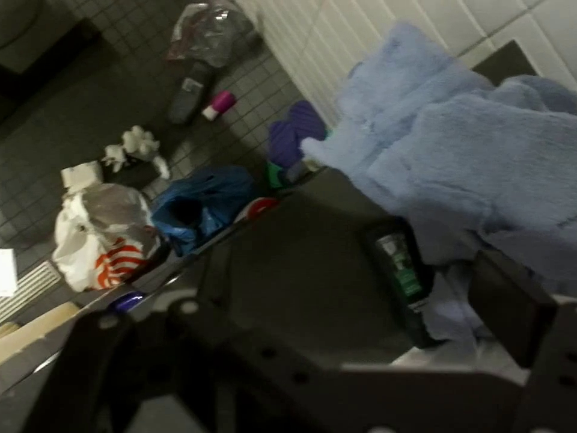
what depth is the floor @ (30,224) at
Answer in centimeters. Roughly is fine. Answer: Around 136 cm.
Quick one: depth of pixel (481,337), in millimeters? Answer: Around 434 mm.
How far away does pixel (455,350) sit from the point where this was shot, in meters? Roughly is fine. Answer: Around 0.45 m.
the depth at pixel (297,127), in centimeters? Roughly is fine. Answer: Around 141 cm.
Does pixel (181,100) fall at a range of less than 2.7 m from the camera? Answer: Yes.
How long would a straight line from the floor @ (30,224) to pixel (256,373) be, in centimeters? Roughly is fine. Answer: Around 151 cm.
